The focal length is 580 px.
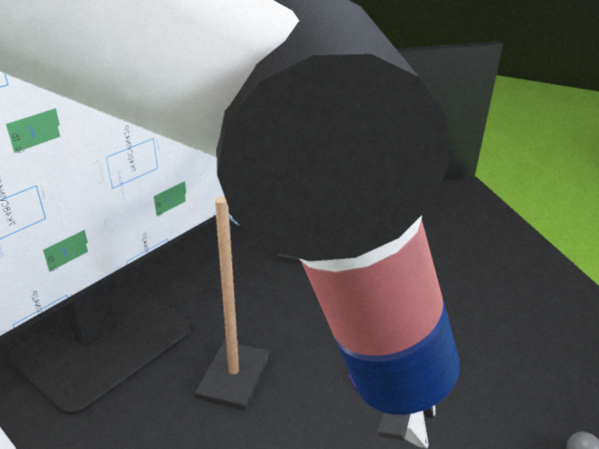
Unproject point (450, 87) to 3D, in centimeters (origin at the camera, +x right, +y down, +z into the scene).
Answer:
(31.4, -28.5, 119.1)

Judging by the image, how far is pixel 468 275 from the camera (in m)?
1.024

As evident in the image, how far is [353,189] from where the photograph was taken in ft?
0.827

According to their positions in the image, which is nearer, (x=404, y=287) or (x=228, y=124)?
(x=228, y=124)

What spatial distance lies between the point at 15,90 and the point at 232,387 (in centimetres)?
45.3

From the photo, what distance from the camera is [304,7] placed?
27.4 centimetres

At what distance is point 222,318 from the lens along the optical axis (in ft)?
3.045

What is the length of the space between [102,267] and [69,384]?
6.46 inches

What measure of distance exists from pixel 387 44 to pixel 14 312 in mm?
648

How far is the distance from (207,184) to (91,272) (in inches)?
8.67

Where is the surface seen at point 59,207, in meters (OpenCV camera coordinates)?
(-0.295, -0.021, 0.726)

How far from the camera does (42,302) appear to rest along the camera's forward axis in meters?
0.761

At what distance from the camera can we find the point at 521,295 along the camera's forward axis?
38.65 inches

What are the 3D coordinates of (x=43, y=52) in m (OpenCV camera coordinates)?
(-0.094, -0.063, 0.219)

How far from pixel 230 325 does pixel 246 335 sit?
5.60 inches

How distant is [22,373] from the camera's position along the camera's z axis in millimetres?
822

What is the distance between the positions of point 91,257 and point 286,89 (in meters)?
0.641

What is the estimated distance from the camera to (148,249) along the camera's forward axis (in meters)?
0.870

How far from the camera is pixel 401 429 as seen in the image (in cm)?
36.4
